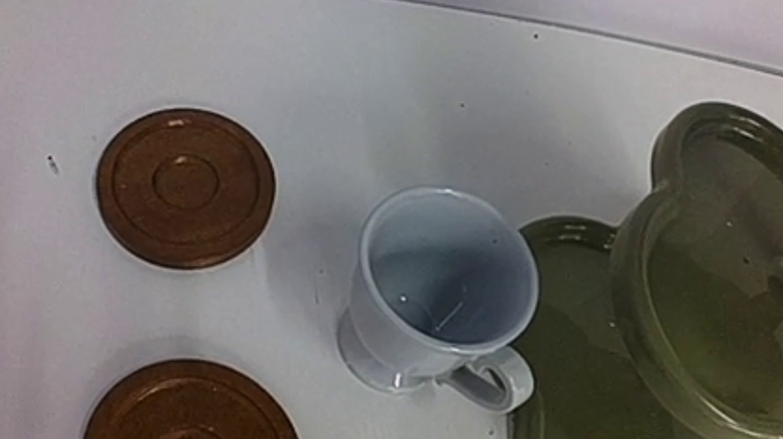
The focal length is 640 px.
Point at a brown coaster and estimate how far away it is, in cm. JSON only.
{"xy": [199, 415], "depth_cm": 27.9}
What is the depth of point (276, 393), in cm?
31.1
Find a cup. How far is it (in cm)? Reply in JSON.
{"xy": [445, 282], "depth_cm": 34.1}
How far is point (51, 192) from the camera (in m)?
0.319
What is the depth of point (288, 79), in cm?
44.1
